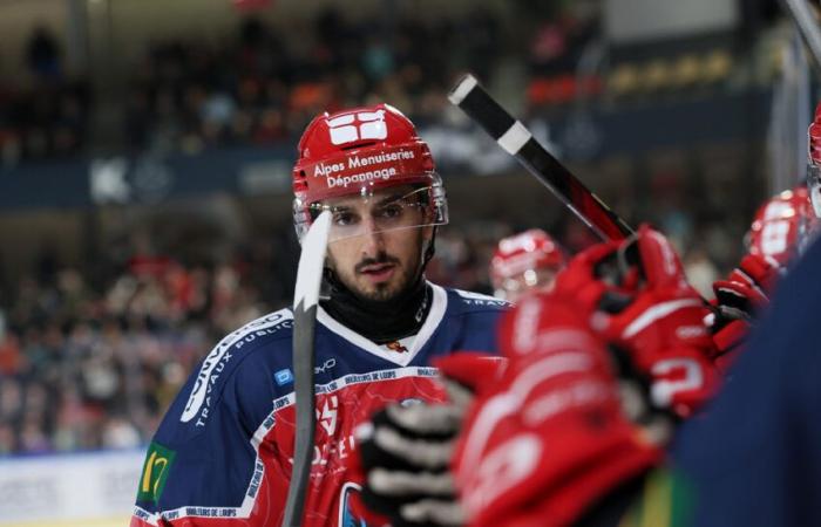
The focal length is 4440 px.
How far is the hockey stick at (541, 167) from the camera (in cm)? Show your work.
Edge pixels: (456, 83), (619, 239)
Real span: about 27.8 cm
Span in the image = sqrt((619 - 456)^2 + (239 - 83)^2) = 226 px
Depth = focal length * real span / span in the image = 4440 * 27.8 / 226 = 546.2 cm
